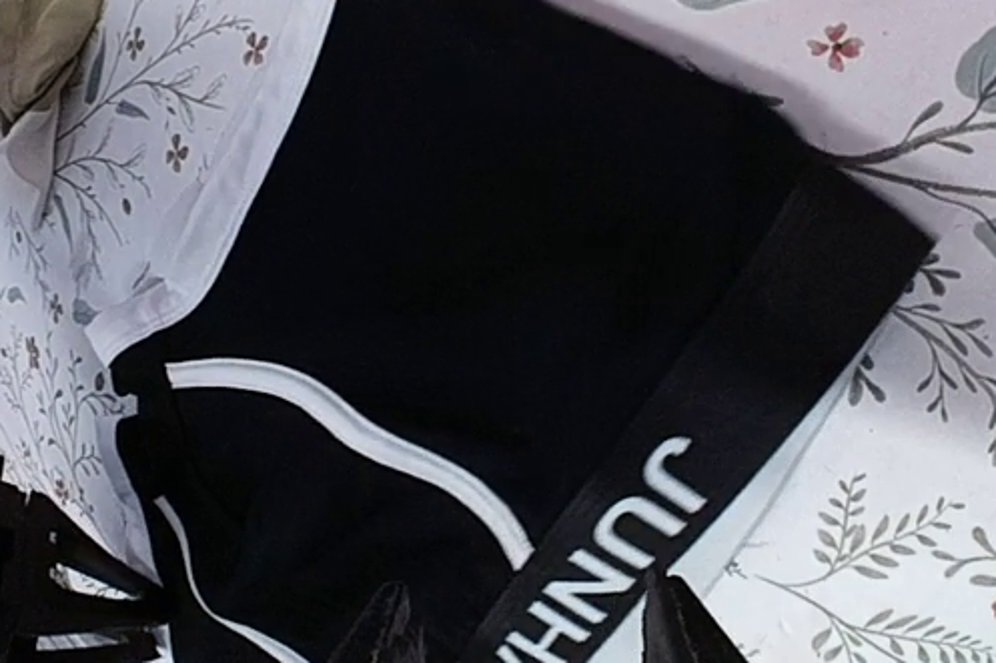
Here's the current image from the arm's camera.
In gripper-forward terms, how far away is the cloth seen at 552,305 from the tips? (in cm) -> 7.7 centimetres
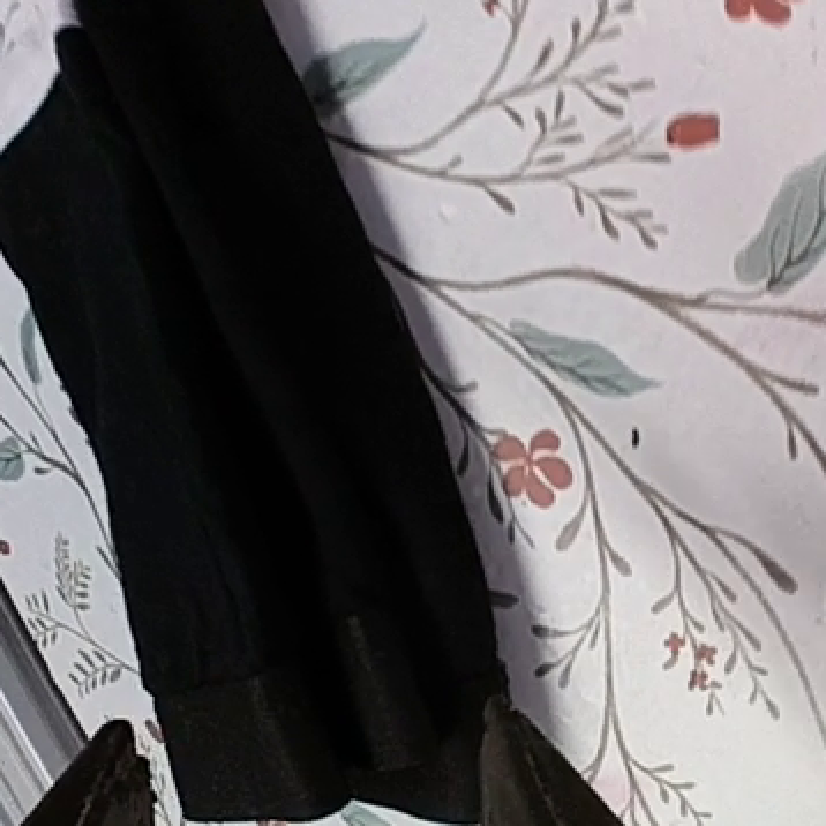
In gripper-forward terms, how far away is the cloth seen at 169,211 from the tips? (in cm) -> 8.4 centimetres
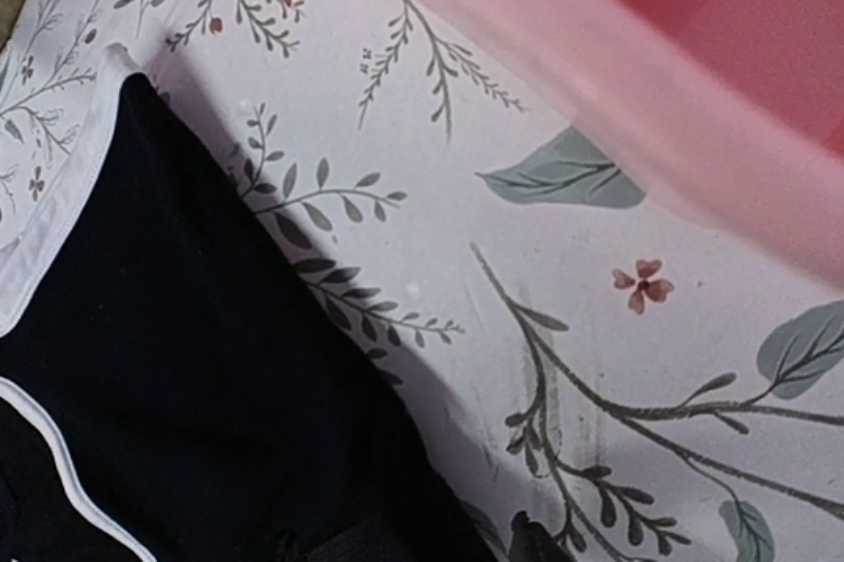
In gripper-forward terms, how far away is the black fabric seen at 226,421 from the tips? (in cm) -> 4.3 centimetres
